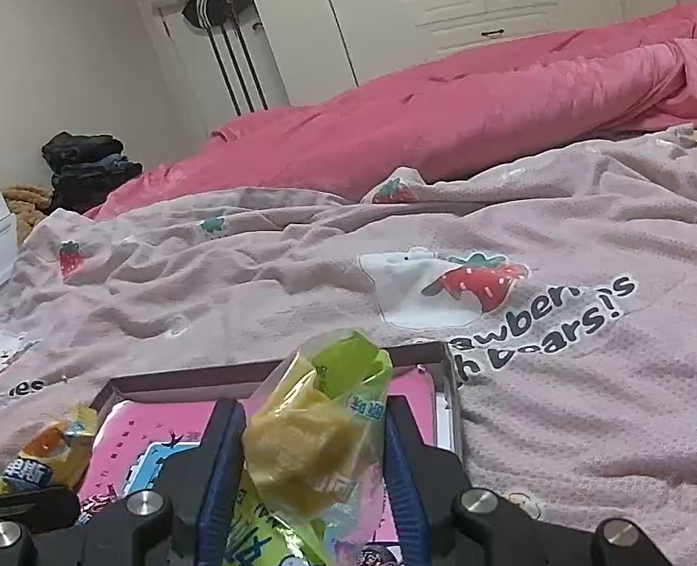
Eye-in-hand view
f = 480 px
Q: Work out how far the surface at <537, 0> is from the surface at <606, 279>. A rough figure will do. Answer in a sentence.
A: The direct distance between the surface at <537, 0> and the surface at <606, 279> works out to 245 cm.
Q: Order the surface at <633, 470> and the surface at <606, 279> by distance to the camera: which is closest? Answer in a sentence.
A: Out of the surface at <633, 470> and the surface at <606, 279>, closest to the camera is the surface at <633, 470>.
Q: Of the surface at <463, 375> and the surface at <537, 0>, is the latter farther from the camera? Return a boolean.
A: true
